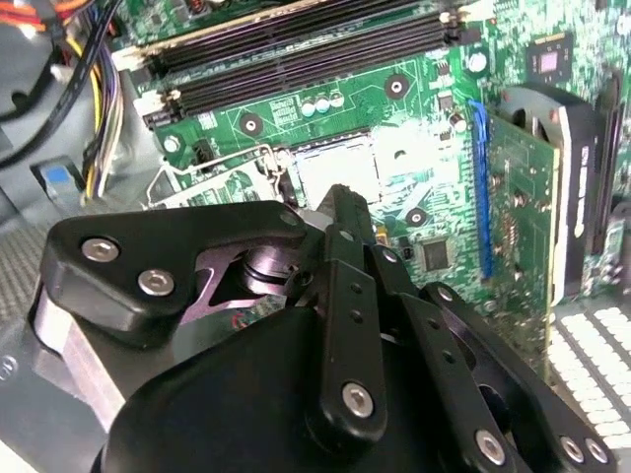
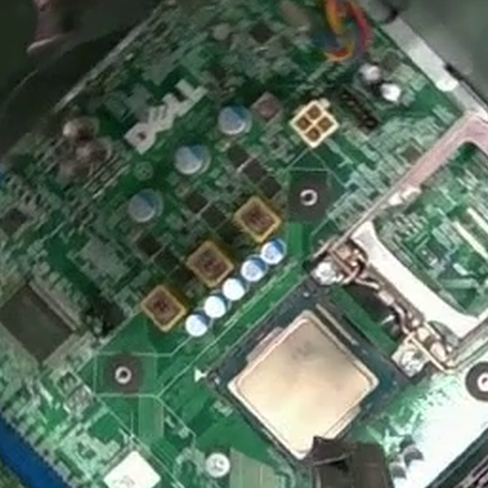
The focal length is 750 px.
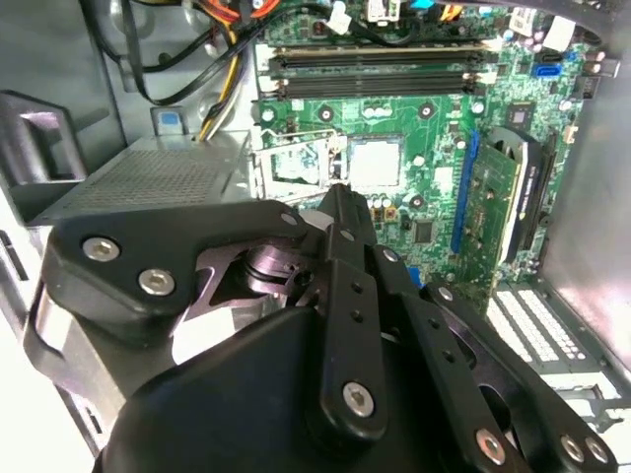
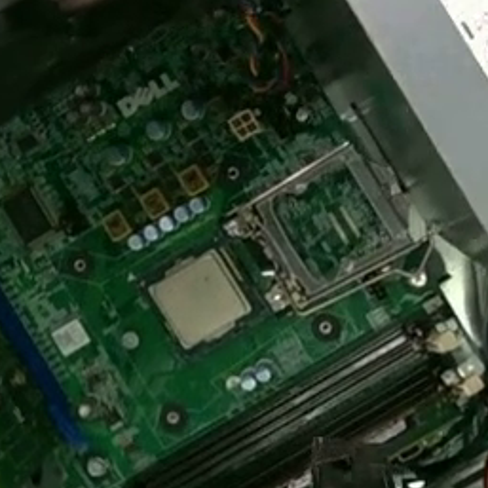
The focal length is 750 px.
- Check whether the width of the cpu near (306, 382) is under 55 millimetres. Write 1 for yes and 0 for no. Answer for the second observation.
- 1
